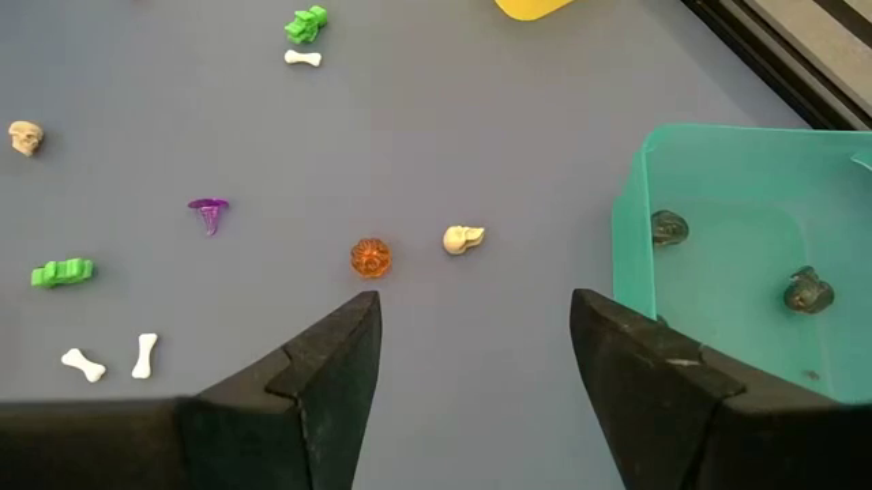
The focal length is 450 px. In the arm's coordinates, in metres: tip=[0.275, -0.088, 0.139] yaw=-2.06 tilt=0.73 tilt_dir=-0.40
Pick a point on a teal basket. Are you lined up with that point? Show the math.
Teal basket: at (767, 188)
Going straight down, the gripper lands at: (473, 370)
Error right in the picture ≈ 0.171 m
Error up in the picture ≈ 0.099 m
Picture right, in the arm's axes = (cos(yaw), sin(yaw)) = (cos(-2.06), sin(-2.06)) = (-0.470, -0.883)
Picture up, in the arm's axes = (-sin(yaw), cos(yaw)) = (0.883, -0.470)
Move = error right · picture right + error up · picture up = 0.171 · (-0.470, -0.883) + 0.099 · (0.883, -0.470) = (0.007, -0.198) m
Goal = tip + move = (0.275, -0.088) + (0.007, -0.198) = (0.282, -0.286) m
Length of the move = √(0.007² + (-0.198)²) = 0.198 m
Lined up (within 0.02 m)? 0.198 ≥ 0.02, so no
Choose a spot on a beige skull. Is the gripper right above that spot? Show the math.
Beige skull: at (25, 134)
Going straight down, the gripper lands at: (473, 370)
Error right in the picture ≈ -0.295 m
Error up in the picture ≈ 0.149 m
Picture right, in the arm's axes = (cos(yaw), sin(yaw)) = (cos(-2.06), sin(-2.06)) = (-0.470, -0.883)
Picture up, in the arm's axes = (-sin(yaw), cos(yaw)) = (0.883, -0.470)
Move = error right · picture right + error up · picture up = -0.295 · (-0.470, -0.883) + 0.149 · (0.883, -0.470) = (0.270, 0.190) m
Goal = tip + move = (0.275, -0.088) + (0.270, 0.190) = (0.545, 0.102) m
Length of the move = √(0.270² + 0.190²) = 0.330 m
Lined up (within 0.02 m)? 0.330 ≥ 0.02, so no
